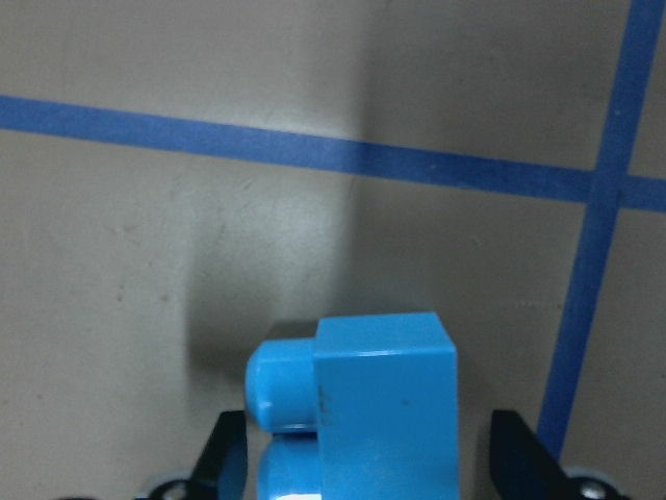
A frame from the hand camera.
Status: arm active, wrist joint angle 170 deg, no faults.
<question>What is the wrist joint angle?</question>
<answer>170 deg</answer>
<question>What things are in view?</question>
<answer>Blue block with rounded parts, gripper fingers, blue lines, grey surface</answer>
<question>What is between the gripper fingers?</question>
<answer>A blue block with rounded parts on its left side is between the gripper fingers.</answer>
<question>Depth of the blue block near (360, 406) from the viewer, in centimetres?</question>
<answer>13cm</answer>
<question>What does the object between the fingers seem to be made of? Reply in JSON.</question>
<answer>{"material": "plastic"}</answer>
